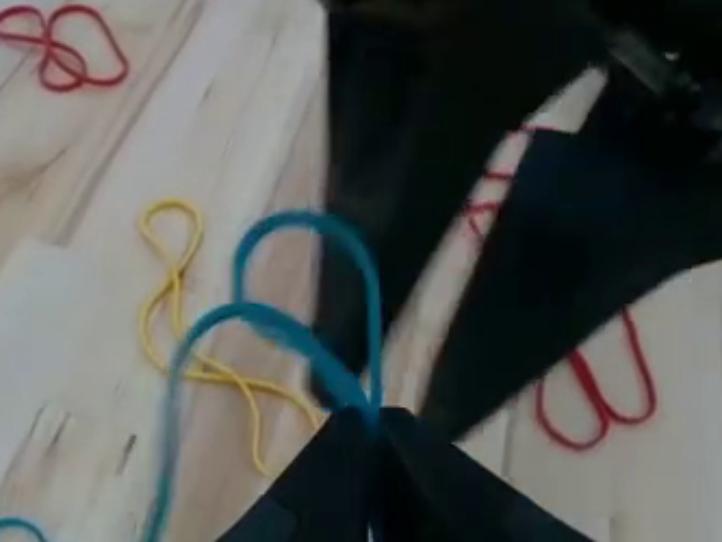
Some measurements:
Operator: The surface at (287, 501) vs the surface at (81, 308): is the first one nearer the camera?
Robot: yes
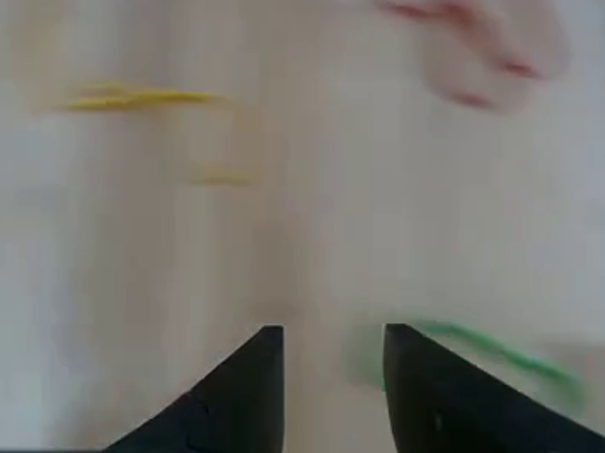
Operator: The surface at (430, 62) vs the surface at (40, 205): is the first one nearer the camera?
Robot: no
